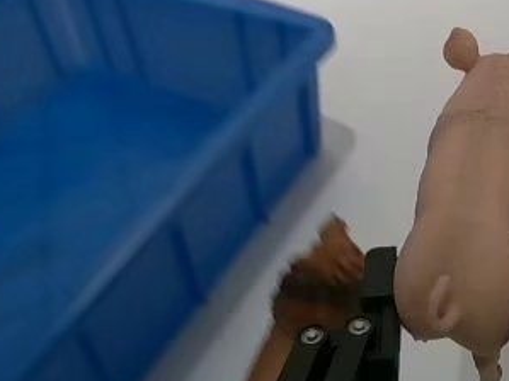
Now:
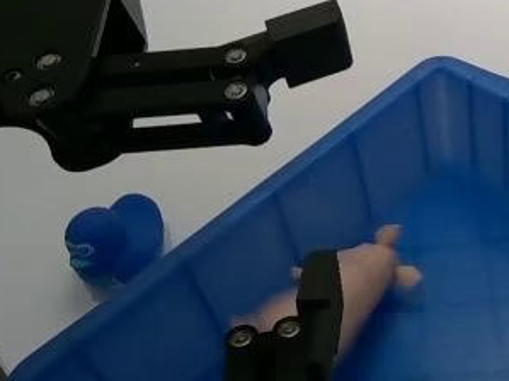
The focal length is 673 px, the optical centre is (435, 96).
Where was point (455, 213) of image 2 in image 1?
[90, 109]
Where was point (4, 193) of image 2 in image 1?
out of view
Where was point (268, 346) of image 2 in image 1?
on the gripper
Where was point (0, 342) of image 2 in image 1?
out of view
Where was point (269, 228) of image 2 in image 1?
out of view
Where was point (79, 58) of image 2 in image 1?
out of view
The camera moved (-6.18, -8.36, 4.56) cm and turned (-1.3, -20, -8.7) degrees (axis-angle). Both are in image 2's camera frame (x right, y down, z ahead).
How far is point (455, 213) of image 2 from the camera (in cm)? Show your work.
Match in image 1: (90, 109)
Lens distortion: small
Corrected for the turn = (90, 109) rotated by (1.3, 20, 8.7) degrees = (353, 63)
Disparity in y = 63 - 213 = -150 px
Pixels from centre = 63 - 96 = -33 px
Depth = (focal length · move down - pixels from centre · move ahead) / disparity = (673 · (-8.36) - (-33) · 4.56) / (-150) = (-5626.28 - (-150.48)) / (-150) = -5475.8 / (-150) = 36.5 cm
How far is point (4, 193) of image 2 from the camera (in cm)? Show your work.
Match in image 1: out of view, so can't triangulate
Depth by eye ≈ 40.9 cm
